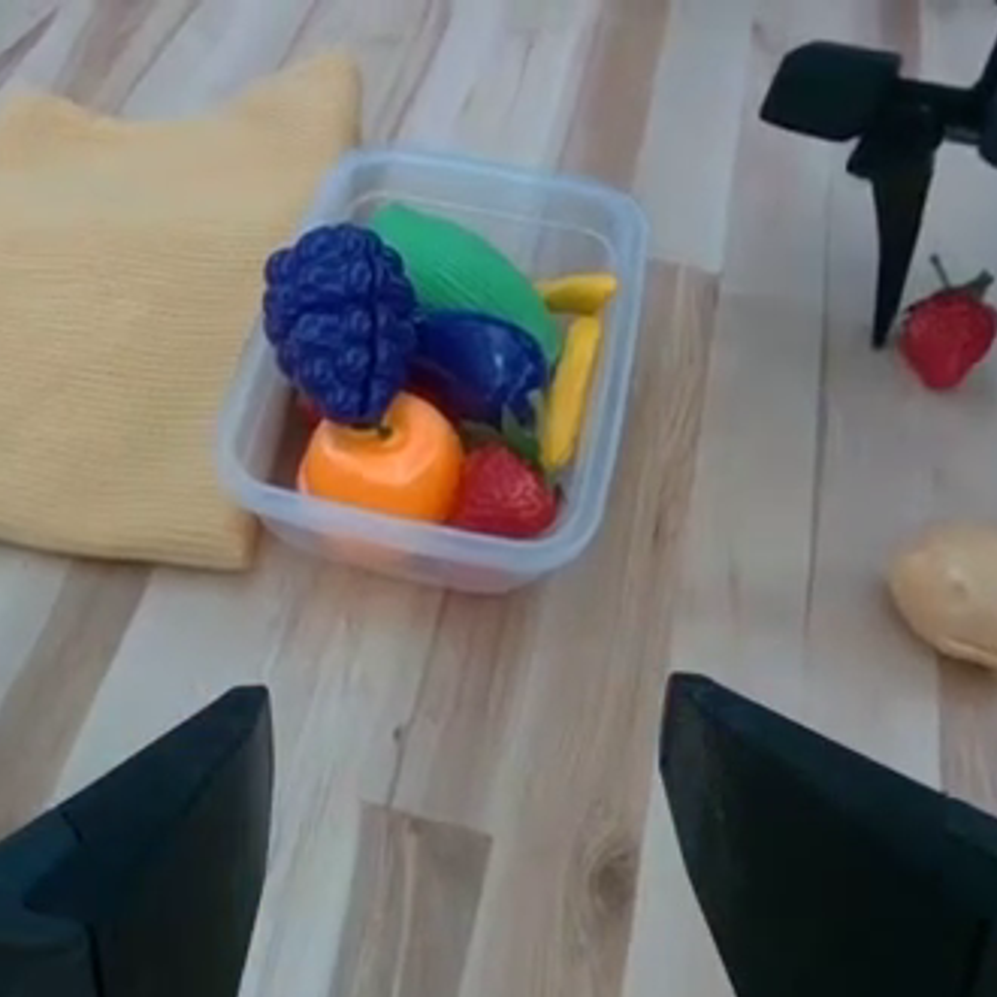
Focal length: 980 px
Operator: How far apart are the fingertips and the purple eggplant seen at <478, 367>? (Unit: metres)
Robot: 0.228
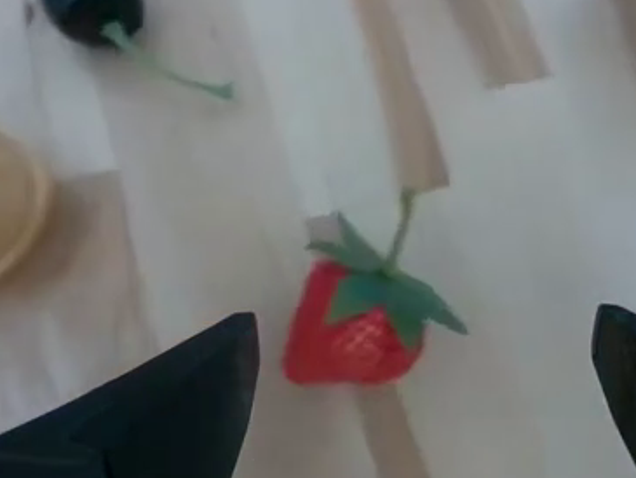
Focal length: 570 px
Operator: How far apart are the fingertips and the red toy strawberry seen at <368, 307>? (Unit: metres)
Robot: 0.017
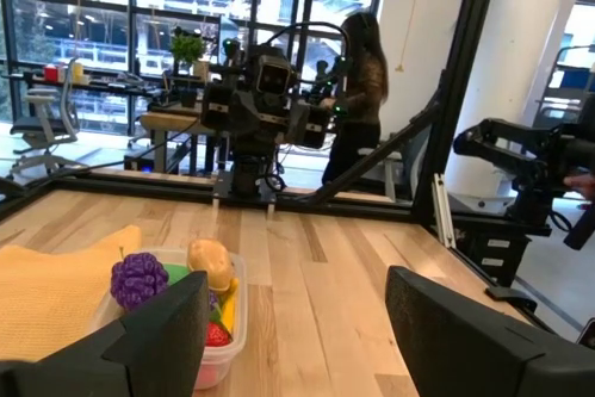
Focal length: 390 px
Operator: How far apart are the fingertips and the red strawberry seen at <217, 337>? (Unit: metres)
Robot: 0.209
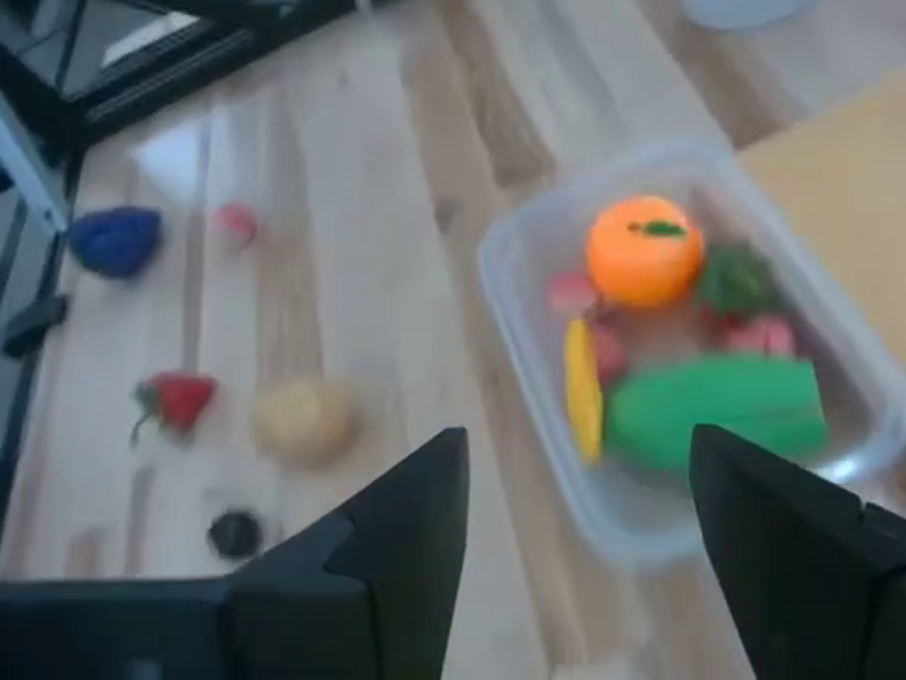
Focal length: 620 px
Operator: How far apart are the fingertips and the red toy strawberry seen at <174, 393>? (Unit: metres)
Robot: 0.327
